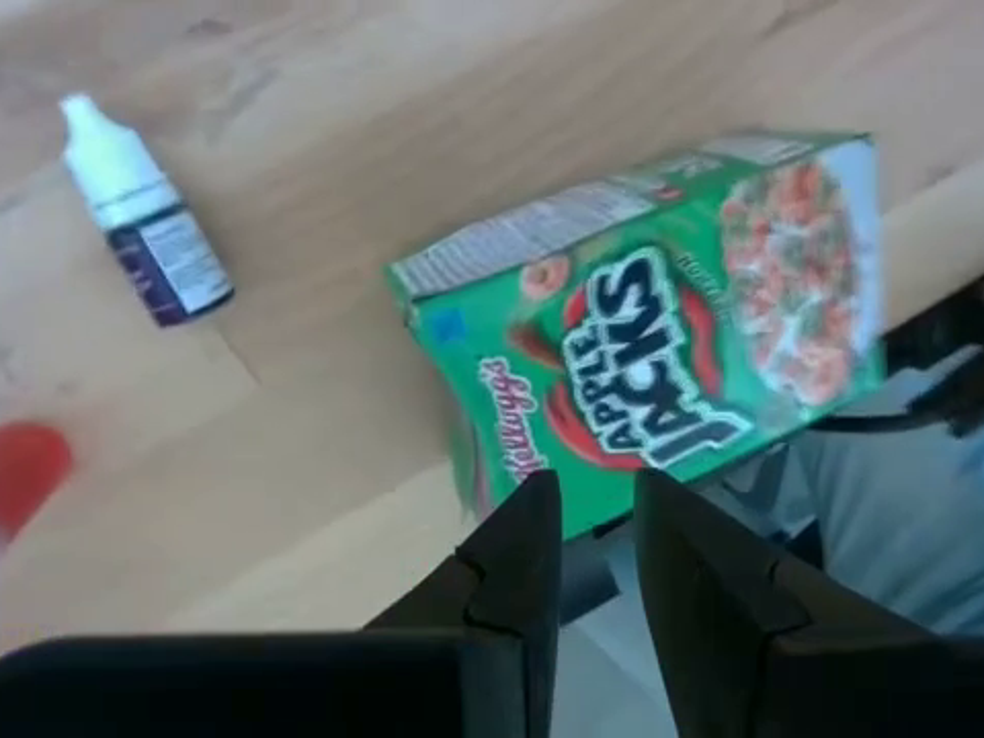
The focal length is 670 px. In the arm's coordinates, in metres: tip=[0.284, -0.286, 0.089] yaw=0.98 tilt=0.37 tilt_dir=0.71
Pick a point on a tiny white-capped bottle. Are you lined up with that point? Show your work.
Tiny white-capped bottle: at (146, 216)
Going straight down, the gripper lands at: (510, 383)
Gap right in the picture ≈ -0.069 m
Gap up in the picture ≈ 0.036 m
Picture right, in the arm's axes = (cos(yaw), sin(yaw)) = (cos(0.98), sin(0.98)) = (0.557, 0.830)
Picture up, in the arm's axes = (-sin(yaw), cos(yaw)) = (-0.830, 0.557)
Move = gap right × picture right + gap up × picture up = -0.069 × (0.557, 0.830) + 0.036 × (-0.830, 0.557) = (-0.068, -0.037) m
New position = tip + move = (0.284, -0.286) + (-0.068, -0.037) = (0.216, -0.323) m
Distance to move = √((-0.068)² + (-0.037)²) = 0.077 m
Lined up (within 0.02 m)? 0.077 ≥ 0.02, so no
